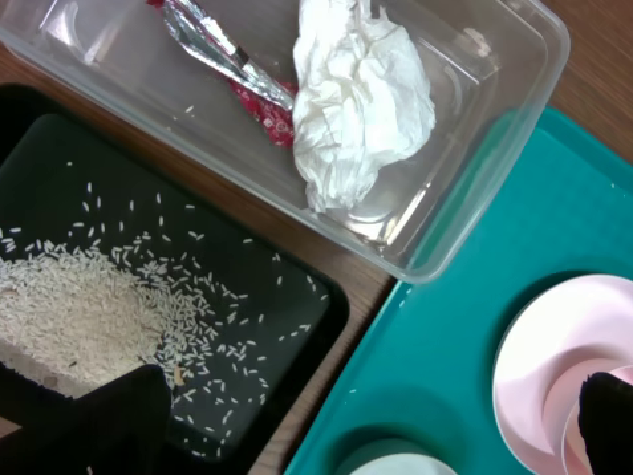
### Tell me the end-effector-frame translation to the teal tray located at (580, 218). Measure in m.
0.182 right; 0.081 down; 0.284 forward

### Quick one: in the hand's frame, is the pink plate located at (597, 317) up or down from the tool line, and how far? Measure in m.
0.162 down

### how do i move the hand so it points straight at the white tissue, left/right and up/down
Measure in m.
0.010 left; 0.022 up

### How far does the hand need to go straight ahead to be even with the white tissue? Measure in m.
0.232

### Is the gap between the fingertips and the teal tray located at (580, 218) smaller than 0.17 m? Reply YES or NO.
NO

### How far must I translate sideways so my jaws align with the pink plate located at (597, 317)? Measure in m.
0.198 right

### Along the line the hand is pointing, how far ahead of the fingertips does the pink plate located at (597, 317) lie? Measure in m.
0.244

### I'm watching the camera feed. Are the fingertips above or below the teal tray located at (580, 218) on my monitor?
below

